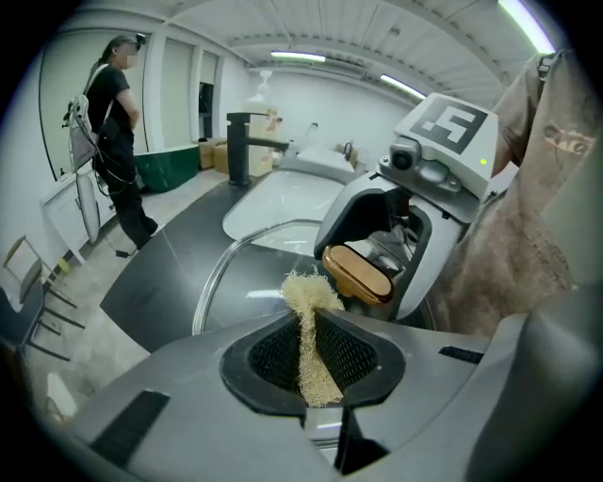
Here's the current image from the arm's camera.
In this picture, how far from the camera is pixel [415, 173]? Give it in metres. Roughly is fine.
Roughly 0.09 metres.
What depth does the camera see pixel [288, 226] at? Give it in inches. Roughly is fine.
Roughly 10 inches.
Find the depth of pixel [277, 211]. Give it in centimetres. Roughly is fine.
Roughly 32 centimetres.
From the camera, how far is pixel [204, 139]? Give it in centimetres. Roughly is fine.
Roughly 201 centimetres.
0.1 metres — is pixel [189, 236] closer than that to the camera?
No.
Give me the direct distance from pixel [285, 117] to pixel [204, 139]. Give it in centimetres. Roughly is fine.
Roughly 286 centimetres.
